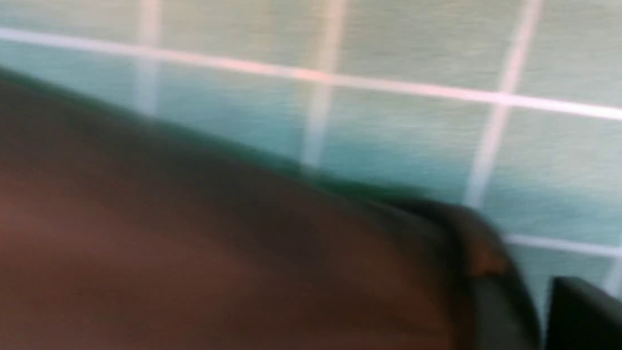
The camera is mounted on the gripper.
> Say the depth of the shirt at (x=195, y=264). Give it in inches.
I'd estimate 4.8 inches.
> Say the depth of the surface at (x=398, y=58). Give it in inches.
I'd estimate 5.1 inches.
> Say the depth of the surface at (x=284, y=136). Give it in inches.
I'd estimate 5.5 inches.
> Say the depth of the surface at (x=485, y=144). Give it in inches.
I'd estimate 5.3 inches.
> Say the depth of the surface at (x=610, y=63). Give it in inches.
I'd estimate 4.9 inches.
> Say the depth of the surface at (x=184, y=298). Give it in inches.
I'd estimate 4.8 inches.
